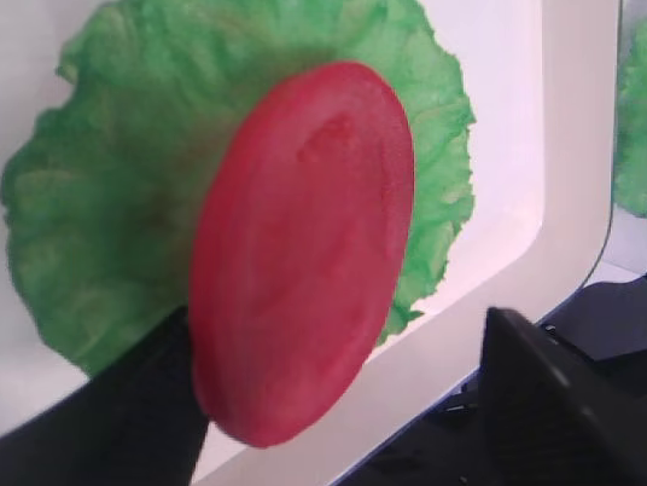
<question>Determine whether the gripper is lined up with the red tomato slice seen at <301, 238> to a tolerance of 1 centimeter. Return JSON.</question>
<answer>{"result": false}</answer>
